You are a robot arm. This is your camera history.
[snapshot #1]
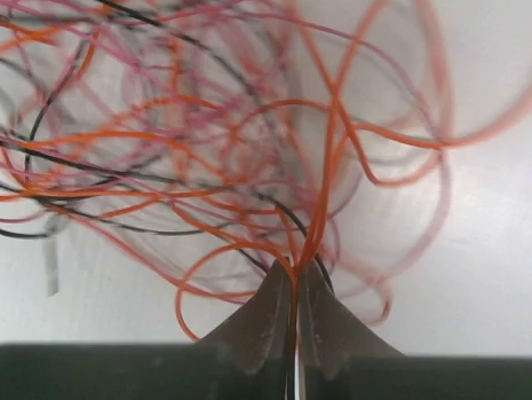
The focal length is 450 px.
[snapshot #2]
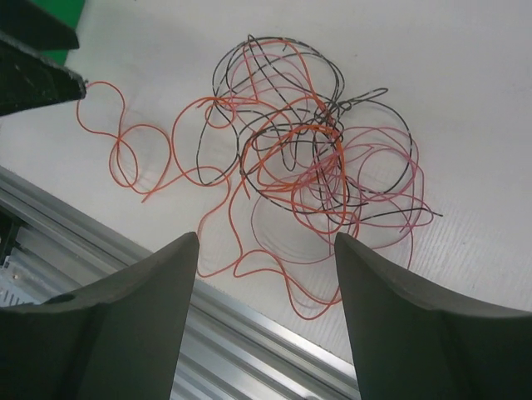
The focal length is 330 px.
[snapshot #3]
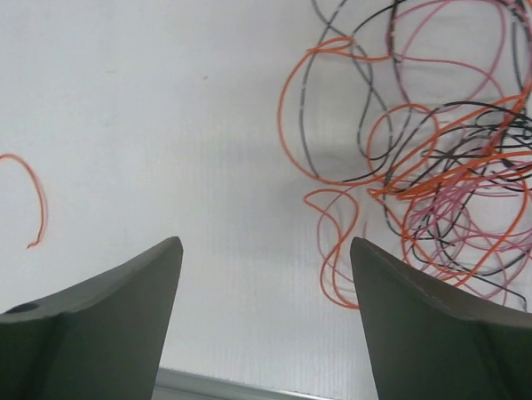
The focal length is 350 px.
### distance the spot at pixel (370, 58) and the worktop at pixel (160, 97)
6.4 inches.

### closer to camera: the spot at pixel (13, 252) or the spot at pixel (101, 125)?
The spot at pixel (101, 125).

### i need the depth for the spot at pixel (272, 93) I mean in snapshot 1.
6.6 inches.

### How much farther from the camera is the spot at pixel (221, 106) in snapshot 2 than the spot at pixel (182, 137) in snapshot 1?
6.6 inches.

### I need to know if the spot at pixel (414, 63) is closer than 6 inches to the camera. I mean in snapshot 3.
No.

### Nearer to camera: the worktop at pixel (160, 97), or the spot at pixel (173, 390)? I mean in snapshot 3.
The worktop at pixel (160, 97).

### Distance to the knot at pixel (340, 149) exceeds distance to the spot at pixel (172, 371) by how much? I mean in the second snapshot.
7.3 inches.

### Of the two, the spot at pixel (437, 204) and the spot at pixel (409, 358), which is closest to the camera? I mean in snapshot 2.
The spot at pixel (409, 358).

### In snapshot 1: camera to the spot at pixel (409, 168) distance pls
6.6 inches.

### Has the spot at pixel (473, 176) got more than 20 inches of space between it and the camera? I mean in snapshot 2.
No.

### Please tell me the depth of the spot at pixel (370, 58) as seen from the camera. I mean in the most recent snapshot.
9.3 inches.

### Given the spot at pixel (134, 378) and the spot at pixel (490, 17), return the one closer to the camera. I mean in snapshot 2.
The spot at pixel (134, 378).

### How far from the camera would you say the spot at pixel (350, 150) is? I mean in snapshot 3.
9.8 inches.

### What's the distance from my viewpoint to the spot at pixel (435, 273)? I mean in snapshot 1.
6.7 inches.

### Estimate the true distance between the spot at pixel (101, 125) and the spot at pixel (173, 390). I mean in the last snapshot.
10.1 inches.

